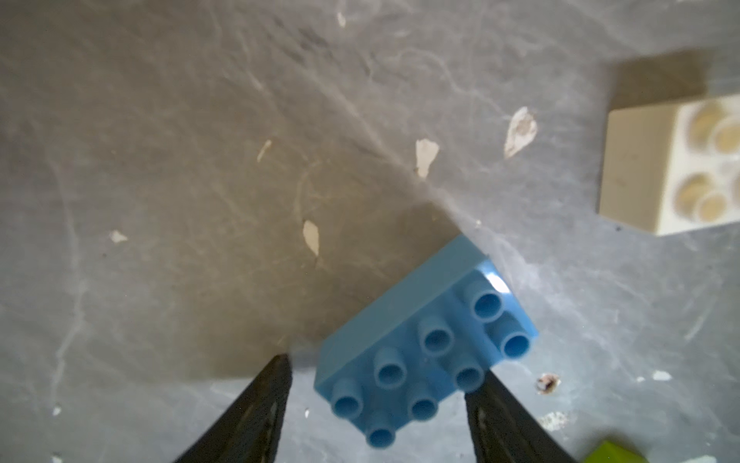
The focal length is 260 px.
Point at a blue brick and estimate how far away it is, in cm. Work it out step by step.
Location: (417, 348)
Endpoints: (336, 415), (505, 284)
Size in pixels = √((505 − 336)² + (415 − 284)²) = 214 px
Real size ≈ 6.0 cm
Depth = focal length × real size ÷ size in pixels = 260 × 6.0 ÷ 214 = 7.3 cm
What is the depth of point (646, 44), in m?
0.07
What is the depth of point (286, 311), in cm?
9.1
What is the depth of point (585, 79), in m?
0.07
